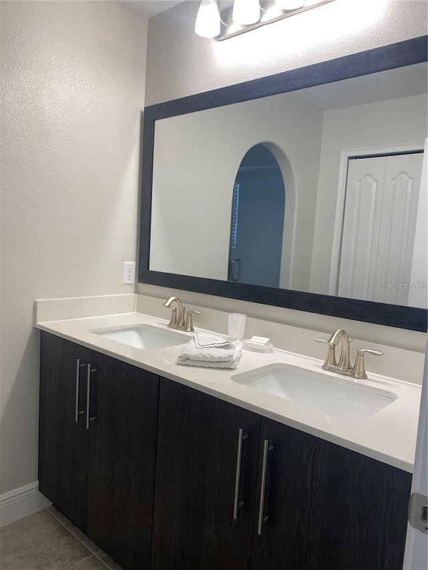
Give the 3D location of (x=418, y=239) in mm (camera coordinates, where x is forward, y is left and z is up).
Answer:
(1422, -650, 144)

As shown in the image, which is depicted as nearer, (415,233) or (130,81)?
(415,233)

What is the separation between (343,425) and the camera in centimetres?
108

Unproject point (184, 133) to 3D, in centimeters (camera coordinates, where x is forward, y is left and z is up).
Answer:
(216, 14, 73)

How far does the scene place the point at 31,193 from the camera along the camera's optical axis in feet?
6.41

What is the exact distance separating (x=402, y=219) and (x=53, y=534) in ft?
6.32

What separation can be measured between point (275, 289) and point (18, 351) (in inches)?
46.3

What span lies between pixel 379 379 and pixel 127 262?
140cm

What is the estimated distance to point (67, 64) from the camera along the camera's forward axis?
6.59 ft

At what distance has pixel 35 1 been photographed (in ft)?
6.16

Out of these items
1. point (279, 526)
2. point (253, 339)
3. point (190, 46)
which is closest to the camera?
point (279, 526)

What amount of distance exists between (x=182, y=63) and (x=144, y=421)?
65.3 inches

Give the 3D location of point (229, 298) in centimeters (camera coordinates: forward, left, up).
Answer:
(200, -7, -6)

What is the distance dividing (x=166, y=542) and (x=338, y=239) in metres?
1.19

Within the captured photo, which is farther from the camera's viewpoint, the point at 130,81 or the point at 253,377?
the point at 130,81

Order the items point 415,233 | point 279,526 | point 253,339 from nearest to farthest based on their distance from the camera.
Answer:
point 279,526 < point 415,233 < point 253,339

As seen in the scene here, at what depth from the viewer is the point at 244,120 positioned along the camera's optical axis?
1.92 metres

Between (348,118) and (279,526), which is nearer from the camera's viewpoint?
(279,526)

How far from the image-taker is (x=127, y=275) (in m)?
2.38

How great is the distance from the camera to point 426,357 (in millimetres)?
550

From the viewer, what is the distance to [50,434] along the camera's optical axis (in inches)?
79.8

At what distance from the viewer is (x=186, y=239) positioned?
86.5 inches

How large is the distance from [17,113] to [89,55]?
475mm
